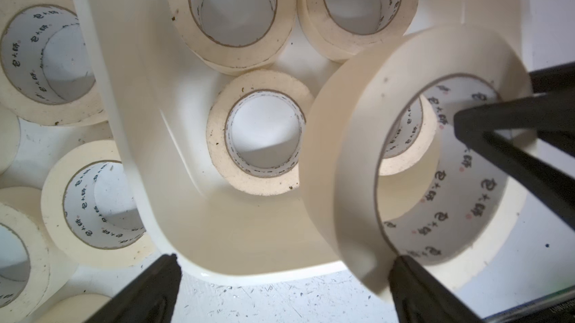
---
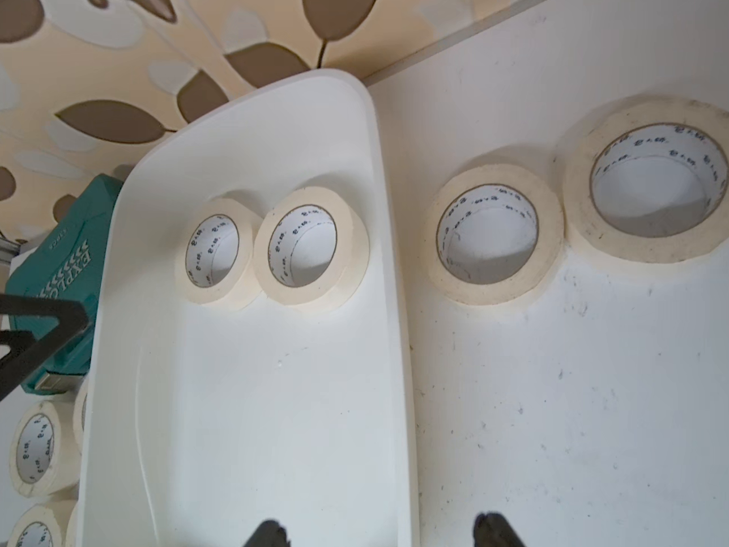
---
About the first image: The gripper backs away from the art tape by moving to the right.
